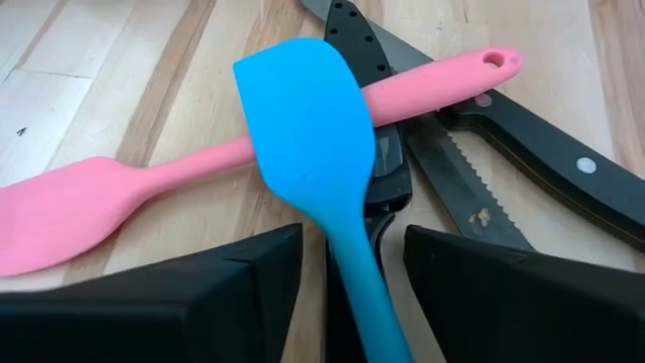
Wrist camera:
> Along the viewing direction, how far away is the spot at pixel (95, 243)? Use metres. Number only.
0.117
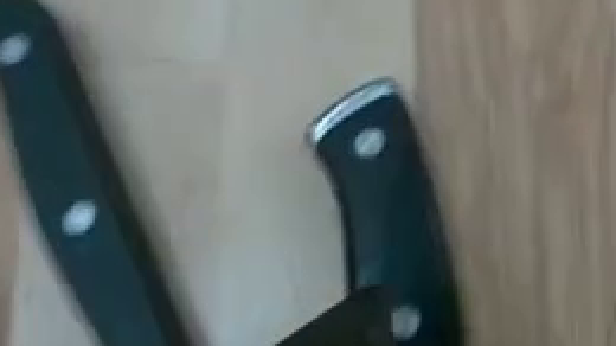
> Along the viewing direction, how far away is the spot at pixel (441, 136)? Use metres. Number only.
0.163
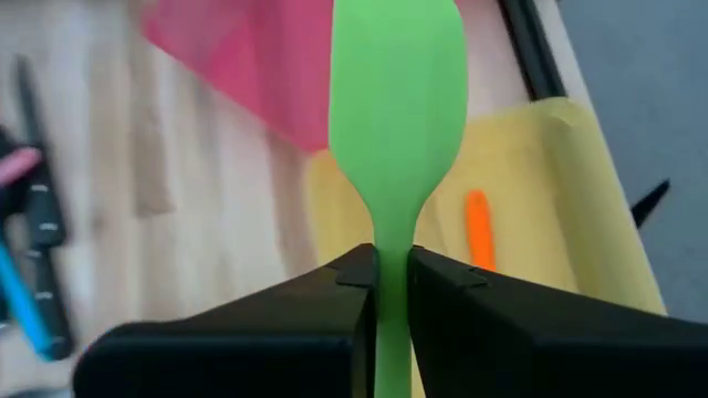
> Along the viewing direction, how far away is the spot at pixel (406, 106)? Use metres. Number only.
0.096
